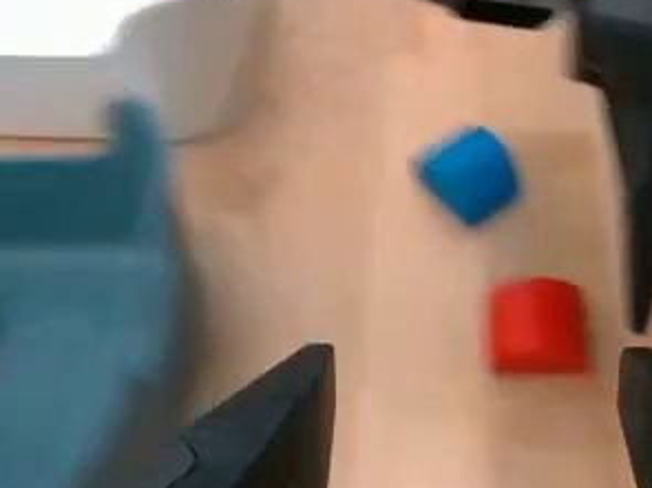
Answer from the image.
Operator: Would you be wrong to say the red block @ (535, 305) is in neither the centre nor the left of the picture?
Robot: No.
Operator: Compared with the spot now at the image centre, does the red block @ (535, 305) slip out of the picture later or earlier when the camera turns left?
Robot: Earlier.
